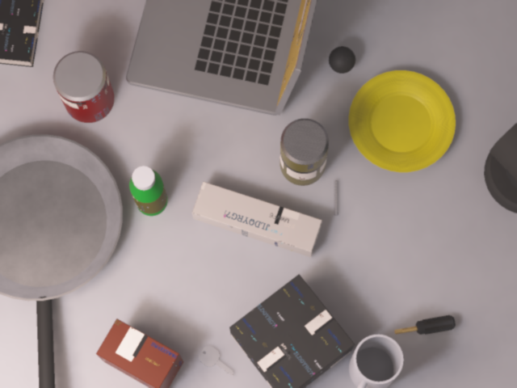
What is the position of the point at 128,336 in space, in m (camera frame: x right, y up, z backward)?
(-0.173, -0.190, -1.739)

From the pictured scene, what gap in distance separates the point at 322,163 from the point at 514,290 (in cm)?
32.7

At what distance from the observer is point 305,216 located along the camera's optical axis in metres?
1.834

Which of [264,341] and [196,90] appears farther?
[196,90]

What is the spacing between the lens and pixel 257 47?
192.5 centimetres

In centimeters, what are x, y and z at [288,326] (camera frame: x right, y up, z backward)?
(4.1, -17.9, -175.9)

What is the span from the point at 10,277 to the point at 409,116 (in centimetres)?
62.0

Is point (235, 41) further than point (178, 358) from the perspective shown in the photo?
Yes

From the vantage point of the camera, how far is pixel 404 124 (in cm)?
190.2

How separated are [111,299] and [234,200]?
0.224 metres

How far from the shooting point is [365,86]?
1904 millimetres

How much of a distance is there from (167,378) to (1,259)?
0.309m

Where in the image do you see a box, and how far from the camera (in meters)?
[292,336], 1.755 meters

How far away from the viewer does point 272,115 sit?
6.262ft

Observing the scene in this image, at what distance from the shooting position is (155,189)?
1776 millimetres

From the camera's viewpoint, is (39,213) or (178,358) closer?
(178,358)

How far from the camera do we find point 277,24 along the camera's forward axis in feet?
6.339

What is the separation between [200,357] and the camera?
182.2 centimetres
